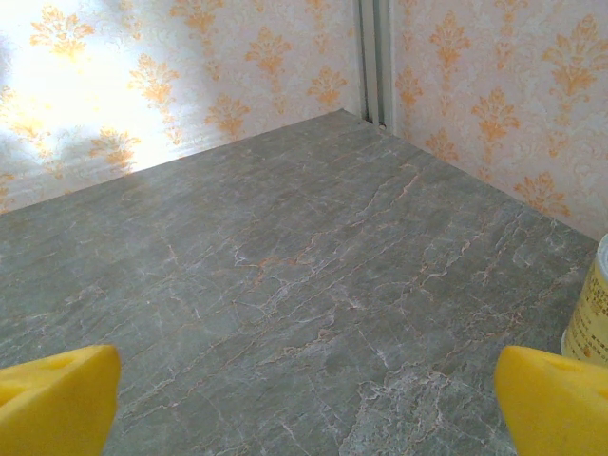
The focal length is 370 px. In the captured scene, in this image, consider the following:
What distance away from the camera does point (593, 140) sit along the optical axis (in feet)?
0.910

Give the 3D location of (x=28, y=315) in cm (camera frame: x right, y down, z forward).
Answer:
(-21.0, 6.8, 27.7)

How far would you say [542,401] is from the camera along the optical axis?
7.6 centimetres

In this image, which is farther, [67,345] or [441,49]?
[441,49]

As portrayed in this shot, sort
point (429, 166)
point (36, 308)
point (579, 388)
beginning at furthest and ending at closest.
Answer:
point (429, 166) > point (36, 308) > point (579, 388)

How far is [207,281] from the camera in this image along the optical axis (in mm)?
277

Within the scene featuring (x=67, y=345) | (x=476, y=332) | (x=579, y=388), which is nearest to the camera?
(x=579, y=388)

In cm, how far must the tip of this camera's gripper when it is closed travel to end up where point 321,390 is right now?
11.3

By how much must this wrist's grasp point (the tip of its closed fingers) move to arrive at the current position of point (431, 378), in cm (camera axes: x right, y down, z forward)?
(6.3, 4.4, 9.7)

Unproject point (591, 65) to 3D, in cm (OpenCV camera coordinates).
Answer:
(20.3, -11.4, 26.3)

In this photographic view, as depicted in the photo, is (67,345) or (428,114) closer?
(67,345)

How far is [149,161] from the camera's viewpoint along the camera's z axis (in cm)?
47.2

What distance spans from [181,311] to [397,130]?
1.315 feet

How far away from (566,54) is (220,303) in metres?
0.314

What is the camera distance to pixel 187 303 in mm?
261

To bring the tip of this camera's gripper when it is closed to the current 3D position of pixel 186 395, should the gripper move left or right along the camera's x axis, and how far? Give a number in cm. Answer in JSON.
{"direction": "left", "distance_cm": 6.7}

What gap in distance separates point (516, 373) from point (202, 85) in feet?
1.504

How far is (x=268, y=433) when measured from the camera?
0.180 meters

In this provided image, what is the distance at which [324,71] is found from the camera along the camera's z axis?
50.3 centimetres

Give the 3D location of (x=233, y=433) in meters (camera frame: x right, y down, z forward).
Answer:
(-0.037, 0.103, 0.182)

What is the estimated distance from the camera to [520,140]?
34.1cm

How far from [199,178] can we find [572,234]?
35.7 cm

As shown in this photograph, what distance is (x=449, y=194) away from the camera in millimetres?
322

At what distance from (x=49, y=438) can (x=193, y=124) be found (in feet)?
1.465

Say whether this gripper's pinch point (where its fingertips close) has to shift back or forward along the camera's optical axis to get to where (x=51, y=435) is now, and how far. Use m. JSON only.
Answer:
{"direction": "back", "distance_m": 0.023}

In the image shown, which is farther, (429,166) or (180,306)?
(429,166)

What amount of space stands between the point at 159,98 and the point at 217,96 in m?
0.069
